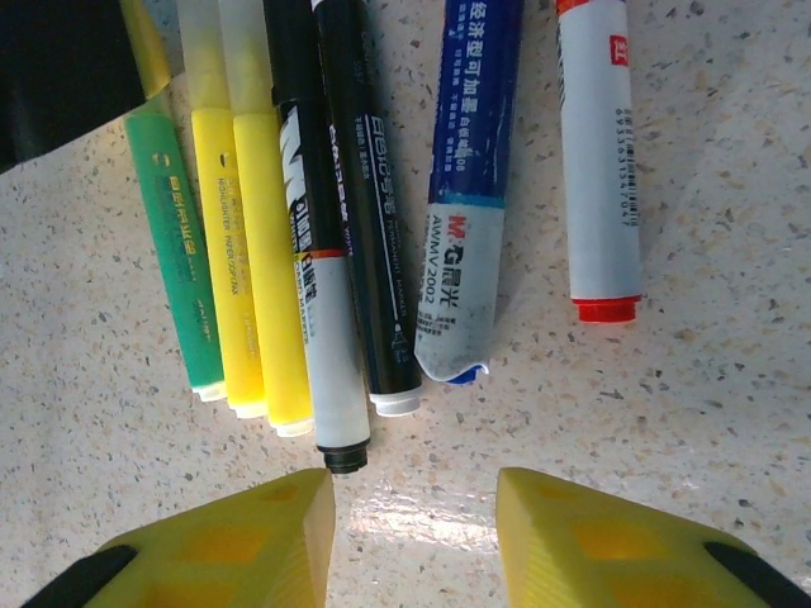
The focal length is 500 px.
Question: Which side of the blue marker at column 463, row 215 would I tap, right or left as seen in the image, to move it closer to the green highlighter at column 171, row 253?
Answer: right

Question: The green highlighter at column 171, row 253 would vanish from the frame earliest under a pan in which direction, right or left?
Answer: right

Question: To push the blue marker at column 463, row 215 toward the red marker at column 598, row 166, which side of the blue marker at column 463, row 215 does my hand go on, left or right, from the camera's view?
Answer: left

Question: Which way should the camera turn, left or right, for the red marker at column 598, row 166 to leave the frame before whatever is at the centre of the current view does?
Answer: left

